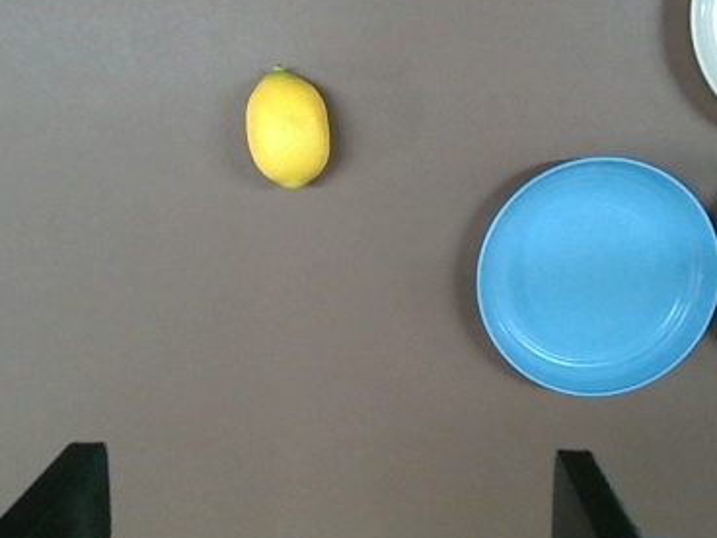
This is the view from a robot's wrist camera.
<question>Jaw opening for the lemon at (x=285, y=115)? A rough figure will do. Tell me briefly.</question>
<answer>The width of the lemon at (x=285, y=115) is 6 cm.</answer>
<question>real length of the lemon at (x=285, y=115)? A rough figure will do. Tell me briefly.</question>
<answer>Measured along its longest side, the lemon at (x=285, y=115) is about 9 cm.</answer>
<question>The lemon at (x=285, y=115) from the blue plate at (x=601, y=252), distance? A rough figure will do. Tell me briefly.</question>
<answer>Going straight from the lemon at (x=285, y=115) to the blue plate at (x=601, y=252) covers 28 cm.</answer>
